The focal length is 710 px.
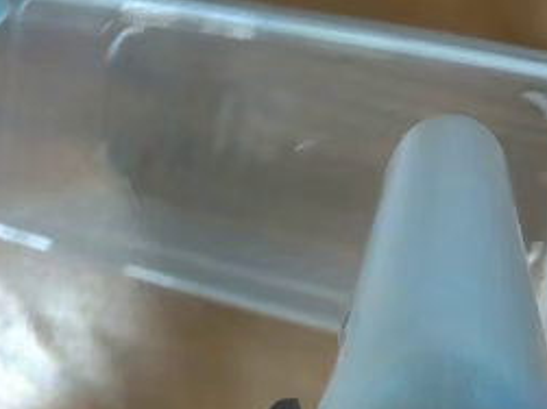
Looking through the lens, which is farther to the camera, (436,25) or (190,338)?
(190,338)

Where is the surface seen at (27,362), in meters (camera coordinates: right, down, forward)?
(-0.167, 0.110, 0.535)

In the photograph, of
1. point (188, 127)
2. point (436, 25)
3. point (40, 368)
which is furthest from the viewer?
point (40, 368)

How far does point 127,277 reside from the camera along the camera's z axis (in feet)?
1.597

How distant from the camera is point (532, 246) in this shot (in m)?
0.365

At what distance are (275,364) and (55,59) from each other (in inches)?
9.56

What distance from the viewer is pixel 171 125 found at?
45.5 cm

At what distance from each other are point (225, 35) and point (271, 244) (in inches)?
5.04

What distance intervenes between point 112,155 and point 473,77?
23.9 centimetres

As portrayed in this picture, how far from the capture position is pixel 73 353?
516 millimetres

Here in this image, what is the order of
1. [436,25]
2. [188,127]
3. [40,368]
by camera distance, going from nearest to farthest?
[436,25] → [188,127] → [40,368]

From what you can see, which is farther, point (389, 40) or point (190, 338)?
point (190, 338)

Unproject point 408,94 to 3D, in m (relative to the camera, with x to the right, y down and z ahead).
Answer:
(0.075, -0.061, 0.384)

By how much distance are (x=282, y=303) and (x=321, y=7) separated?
177 millimetres

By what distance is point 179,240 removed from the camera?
464 mm

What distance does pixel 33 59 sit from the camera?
0.495 m

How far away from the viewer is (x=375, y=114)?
39.4cm

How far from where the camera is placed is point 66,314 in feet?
1.685

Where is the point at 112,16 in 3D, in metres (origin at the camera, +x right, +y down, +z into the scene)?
(-0.098, -0.118, 0.463)

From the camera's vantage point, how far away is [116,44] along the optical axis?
0.464 meters

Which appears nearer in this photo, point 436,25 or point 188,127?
point 436,25

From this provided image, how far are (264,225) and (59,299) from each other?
0.548ft

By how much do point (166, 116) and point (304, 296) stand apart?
0.461ft
